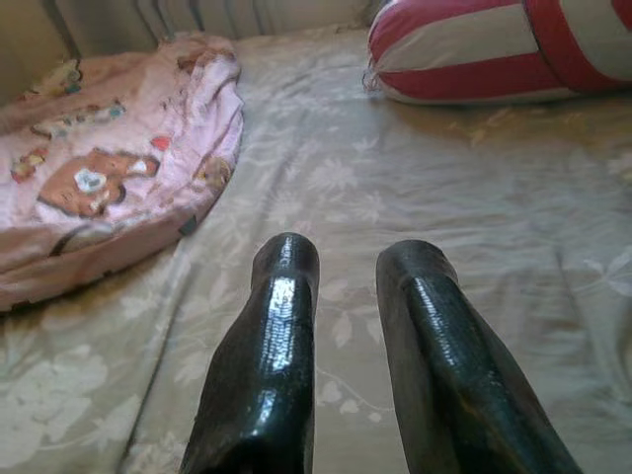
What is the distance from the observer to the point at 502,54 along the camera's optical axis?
2.060 ft

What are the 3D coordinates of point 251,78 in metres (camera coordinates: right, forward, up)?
(-0.169, 1.024, 0.415)

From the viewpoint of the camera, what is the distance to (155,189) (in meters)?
0.623

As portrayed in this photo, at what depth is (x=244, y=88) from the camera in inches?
38.28

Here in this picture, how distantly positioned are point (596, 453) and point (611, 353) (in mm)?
95

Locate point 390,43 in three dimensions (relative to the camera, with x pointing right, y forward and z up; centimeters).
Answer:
(13.2, 69.6, 34.5)

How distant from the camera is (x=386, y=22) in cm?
70.1

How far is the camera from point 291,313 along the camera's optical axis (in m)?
0.069

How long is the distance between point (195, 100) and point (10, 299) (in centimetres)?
53.6

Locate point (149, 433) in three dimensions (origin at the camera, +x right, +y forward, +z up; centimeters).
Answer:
(-14.9, 35.3, -17.4)

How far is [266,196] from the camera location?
0.610 m

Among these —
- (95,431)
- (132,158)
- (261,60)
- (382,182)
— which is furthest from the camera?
(261,60)

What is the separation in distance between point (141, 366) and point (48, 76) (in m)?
1.119

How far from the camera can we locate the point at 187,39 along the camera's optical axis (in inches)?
45.24

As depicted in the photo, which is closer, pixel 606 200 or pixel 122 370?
pixel 122 370

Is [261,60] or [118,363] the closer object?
[118,363]

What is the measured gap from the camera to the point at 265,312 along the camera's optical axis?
68 millimetres

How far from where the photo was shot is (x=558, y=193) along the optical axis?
0.512 meters

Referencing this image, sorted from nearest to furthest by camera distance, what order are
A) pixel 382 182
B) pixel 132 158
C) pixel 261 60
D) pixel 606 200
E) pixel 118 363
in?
pixel 118 363
pixel 606 200
pixel 382 182
pixel 132 158
pixel 261 60

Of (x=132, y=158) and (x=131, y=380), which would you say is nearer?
(x=131, y=380)

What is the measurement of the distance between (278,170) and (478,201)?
318 millimetres

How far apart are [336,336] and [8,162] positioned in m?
0.768

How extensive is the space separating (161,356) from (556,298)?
0.407 meters
